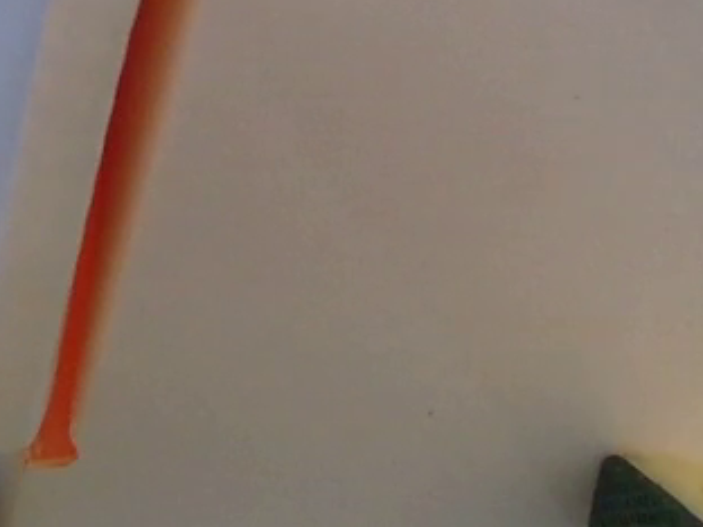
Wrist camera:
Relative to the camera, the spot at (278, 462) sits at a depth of 3.8 in.
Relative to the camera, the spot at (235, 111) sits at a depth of 3.4 in.
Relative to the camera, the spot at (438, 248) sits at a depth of 3.7 in.
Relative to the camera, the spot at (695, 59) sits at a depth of 3.6 in.
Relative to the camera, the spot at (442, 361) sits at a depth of 3.8 in.
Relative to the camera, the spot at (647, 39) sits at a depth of 3.6 in.
